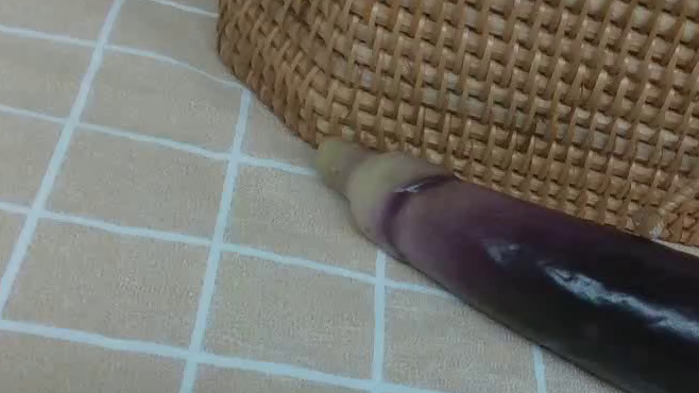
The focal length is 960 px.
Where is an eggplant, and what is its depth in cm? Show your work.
Location: (613, 312)
Edges: (551, 352), (604, 225)
Apparent span = √((604 - 551)² + (352 - 225)²) = 138 px
True span ≈ 3.9 cm
Depth = focal length × true span / apparent span = 960 × 3.9 / 138 = 27.1 cm
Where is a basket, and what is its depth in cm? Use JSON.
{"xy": [580, 46], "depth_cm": 27.4}
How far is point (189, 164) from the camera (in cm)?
28.7
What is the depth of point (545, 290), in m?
0.257
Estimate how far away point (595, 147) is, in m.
0.298
